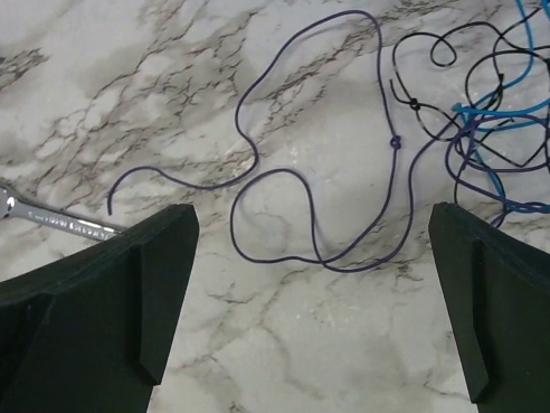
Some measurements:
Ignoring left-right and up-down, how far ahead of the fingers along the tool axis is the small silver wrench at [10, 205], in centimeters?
9

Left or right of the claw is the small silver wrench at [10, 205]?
left

